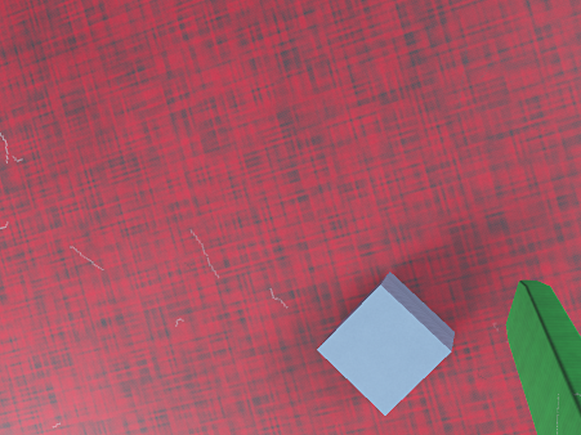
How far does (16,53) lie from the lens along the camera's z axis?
1.179 ft

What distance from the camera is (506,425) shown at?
0.334 m

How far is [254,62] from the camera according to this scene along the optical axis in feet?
1.118

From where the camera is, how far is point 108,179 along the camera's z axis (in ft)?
1.168

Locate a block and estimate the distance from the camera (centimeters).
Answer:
[388,344], 30.8 centimeters

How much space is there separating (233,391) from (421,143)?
0.116 meters

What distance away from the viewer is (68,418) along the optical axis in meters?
0.368

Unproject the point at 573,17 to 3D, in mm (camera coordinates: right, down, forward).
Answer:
(93, -66, 318)

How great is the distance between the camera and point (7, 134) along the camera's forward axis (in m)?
0.363

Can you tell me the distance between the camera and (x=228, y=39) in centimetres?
34.2

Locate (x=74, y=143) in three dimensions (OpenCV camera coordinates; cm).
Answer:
(-8.4, -2.9, 35.8)

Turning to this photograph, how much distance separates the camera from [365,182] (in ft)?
1.103
